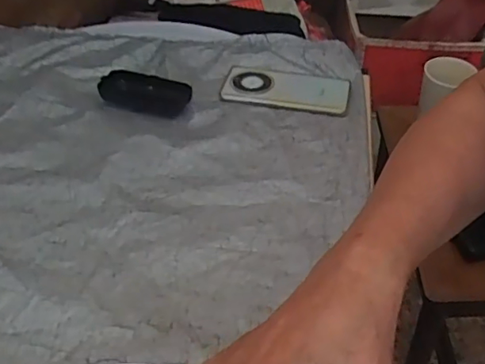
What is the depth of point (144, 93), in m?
0.647
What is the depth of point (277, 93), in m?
0.697
